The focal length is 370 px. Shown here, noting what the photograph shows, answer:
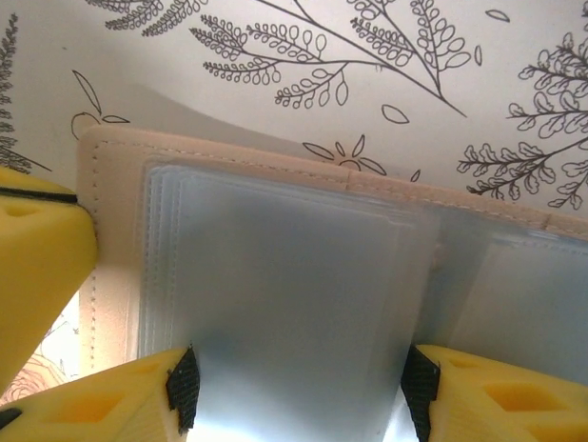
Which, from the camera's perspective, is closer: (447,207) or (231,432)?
(447,207)

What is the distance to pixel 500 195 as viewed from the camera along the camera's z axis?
0.267 feet

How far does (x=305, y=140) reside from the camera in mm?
86

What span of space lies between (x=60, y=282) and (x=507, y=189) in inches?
3.84

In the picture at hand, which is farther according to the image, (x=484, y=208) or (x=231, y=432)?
(x=231, y=432)

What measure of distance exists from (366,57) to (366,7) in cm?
1.0

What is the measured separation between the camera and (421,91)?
0.260 feet

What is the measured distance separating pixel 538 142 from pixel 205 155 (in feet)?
0.23

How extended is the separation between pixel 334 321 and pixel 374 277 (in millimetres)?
14

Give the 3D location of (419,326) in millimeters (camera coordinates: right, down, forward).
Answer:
(28, 24, 83)

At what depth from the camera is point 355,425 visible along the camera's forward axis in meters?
0.09

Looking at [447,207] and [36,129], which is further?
[36,129]

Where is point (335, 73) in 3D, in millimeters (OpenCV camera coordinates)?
(9, -32, 81)

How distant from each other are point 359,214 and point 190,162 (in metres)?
0.04

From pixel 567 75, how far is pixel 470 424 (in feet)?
0.23

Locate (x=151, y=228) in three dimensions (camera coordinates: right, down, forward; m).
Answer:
(-0.033, 0.002, 0.086)

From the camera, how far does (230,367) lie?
0.09 m

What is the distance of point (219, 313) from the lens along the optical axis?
8.8 cm

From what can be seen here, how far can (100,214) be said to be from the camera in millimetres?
87

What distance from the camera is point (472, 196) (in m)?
0.08

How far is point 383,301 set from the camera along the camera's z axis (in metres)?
0.08
